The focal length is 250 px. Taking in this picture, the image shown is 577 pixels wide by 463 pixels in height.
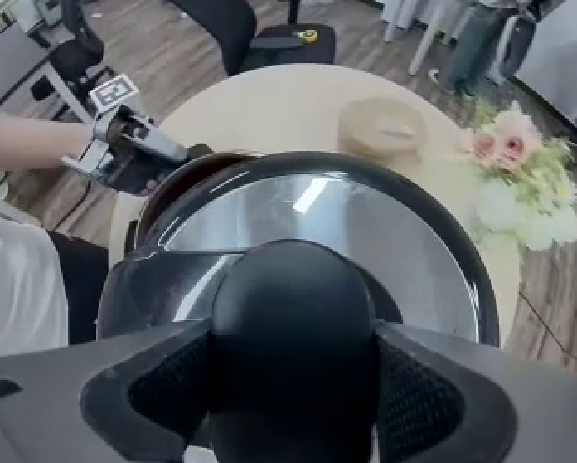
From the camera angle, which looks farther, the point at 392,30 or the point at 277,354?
the point at 392,30

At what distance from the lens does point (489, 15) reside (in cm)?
106.0

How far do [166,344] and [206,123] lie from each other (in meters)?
0.624

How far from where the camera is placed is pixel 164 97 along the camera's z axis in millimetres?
1529

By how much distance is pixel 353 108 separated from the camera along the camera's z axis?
512mm

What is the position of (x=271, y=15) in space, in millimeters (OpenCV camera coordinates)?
(-187, -2115, 1922)

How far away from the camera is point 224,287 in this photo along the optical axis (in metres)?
0.099

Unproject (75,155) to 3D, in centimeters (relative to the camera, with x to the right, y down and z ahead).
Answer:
(-31.1, -10.2, 28.7)

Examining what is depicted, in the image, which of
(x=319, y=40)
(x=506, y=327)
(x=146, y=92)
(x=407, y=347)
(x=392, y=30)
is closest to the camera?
(x=407, y=347)

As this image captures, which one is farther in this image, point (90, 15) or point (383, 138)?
point (90, 15)

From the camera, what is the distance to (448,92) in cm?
170.5

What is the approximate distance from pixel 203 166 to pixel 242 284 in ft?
0.813

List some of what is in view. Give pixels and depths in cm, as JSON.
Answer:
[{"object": "black knob", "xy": [290, 342], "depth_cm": 9.2}]

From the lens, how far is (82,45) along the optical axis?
3.453 feet

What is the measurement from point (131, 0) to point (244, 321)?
13.146 ft

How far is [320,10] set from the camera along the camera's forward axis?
6.621 ft

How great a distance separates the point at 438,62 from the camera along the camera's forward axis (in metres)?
1.847

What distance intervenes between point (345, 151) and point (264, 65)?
84.4 cm
